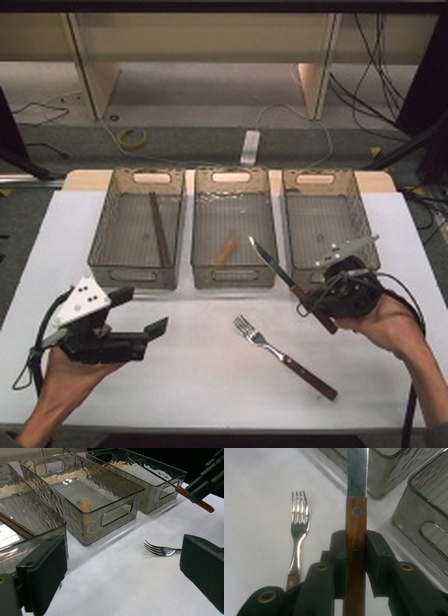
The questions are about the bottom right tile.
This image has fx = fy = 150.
Quick one: the fork at x=297, y=528 or point x=352, y=548, which is farther out from the camera?
Answer:
the fork at x=297, y=528
Which of the two, the brown wooden handle at x=355, y=539 or point x=343, y=493, is further from the camera?
Answer:
point x=343, y=493
Is point x=411, y=495 set back farther from the camera than point x=308, y=484?
Answer:
no
What's the camera's distance to point x=224, y=551, in centimetres?
Answer:
20.5 cm
Say which is nearer to the lens: point x=351, y=522 or point x=232, y=464.
Answer:
point x=351, y=522
Could you work out the distance between the brown wooden handle at x=355, y=539 and the fork at x=297, y=528, in centimetres?
Answer:
13.2 cm
Tell me how far it is between point x=351, y=522 and point x=308, y=484. Give it in centimetres.
Answer:
16.4 cm
